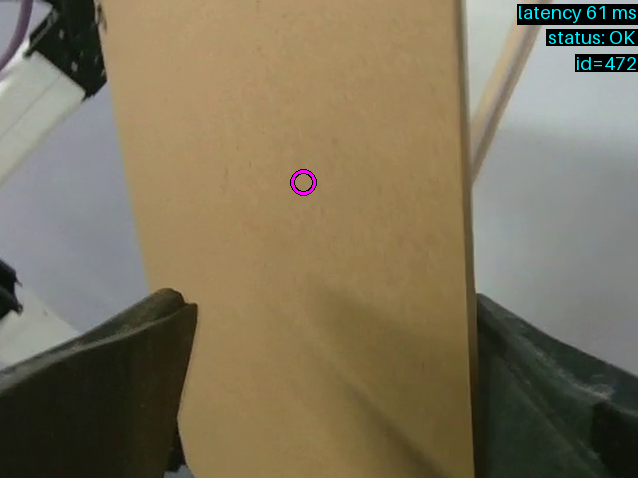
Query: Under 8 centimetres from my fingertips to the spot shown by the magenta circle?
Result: yes
